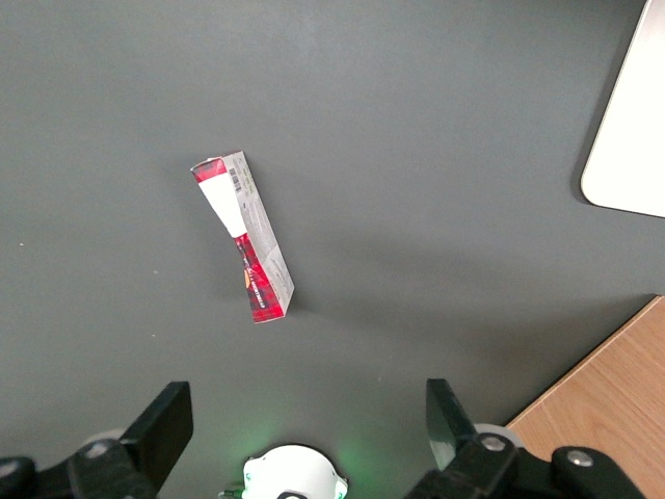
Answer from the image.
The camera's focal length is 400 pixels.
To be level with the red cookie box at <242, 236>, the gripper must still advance 33cm.
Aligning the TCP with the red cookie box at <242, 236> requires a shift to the left.
